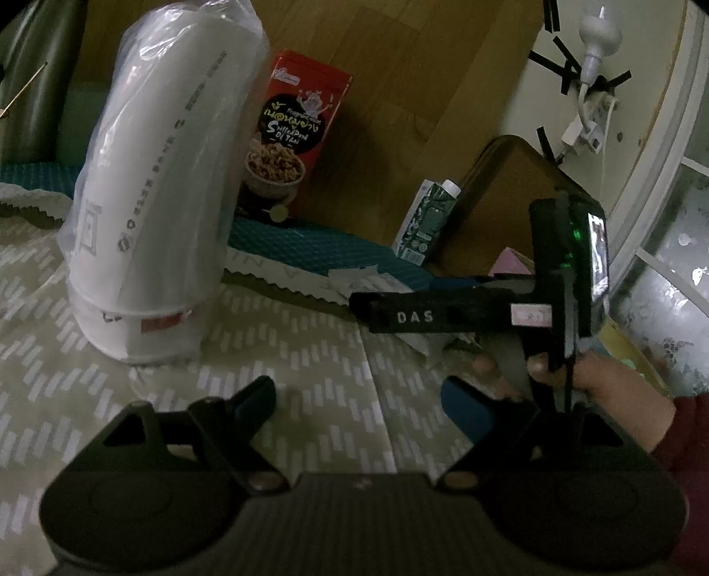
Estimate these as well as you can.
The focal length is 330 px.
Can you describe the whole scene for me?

A table covered with a patterned cloth holds a tall white plastic-wrapped item, with a red food package and a small carton behind it. On the right, a hand holds a black device marked "DAS", near a window and a wall with a light bulb and black tape. Dark gripper parts are visible along the bottom of the view.

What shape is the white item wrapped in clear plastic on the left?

It is a tall, roughly cylindrical shape, like a stack of cups.

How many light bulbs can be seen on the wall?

Just one

The patterned cloth at (310, 355) is how far from the camera (inches)?

That's 7.5 in.

